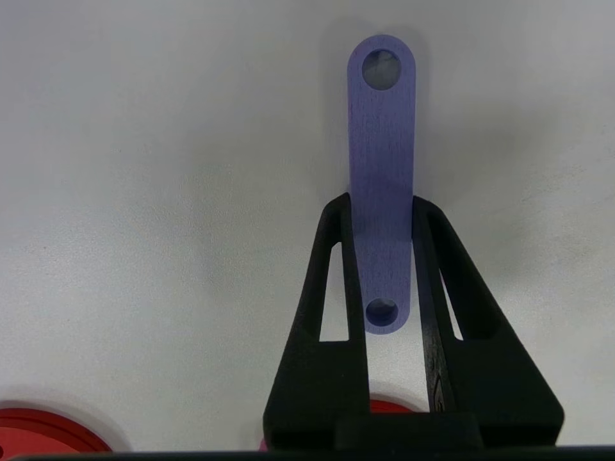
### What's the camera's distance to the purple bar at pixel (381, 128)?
10.5 cm.

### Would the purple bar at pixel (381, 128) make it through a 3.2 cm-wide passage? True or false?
True.

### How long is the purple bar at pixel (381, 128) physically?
8.2 cm.

